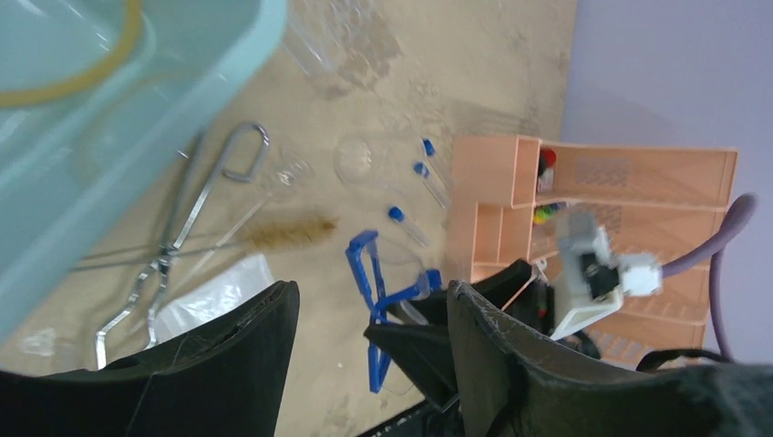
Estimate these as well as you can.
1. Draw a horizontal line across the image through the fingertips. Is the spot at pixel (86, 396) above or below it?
In the image, the spot at pixel (86, 396) is below the fingertips.
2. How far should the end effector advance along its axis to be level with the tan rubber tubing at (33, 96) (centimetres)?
I'd say 11.0 cm.
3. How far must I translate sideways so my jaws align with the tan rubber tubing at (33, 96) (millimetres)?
Maybe 185 mm to the left.
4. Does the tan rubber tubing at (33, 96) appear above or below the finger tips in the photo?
In the photo, the tan rubber tubing at (33, 96) is above the finger tips.
